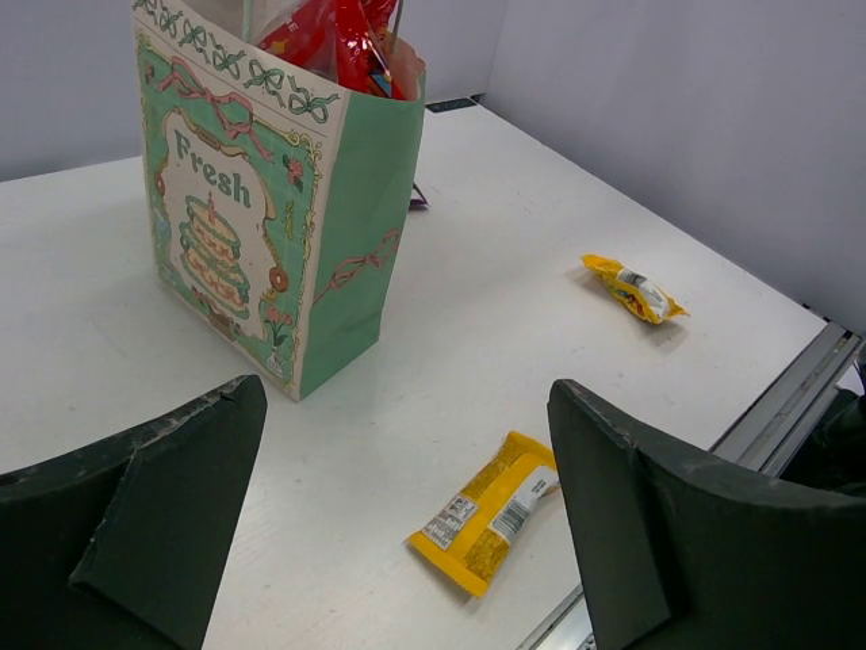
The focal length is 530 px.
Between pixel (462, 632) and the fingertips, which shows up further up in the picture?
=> the fingertips
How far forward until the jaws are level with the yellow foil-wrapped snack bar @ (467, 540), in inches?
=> 1.8 in
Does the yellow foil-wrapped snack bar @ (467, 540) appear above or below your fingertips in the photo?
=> below
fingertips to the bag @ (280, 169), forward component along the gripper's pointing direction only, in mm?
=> 209 mm
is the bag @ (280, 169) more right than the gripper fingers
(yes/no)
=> no
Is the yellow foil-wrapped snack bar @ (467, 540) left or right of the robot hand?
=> right
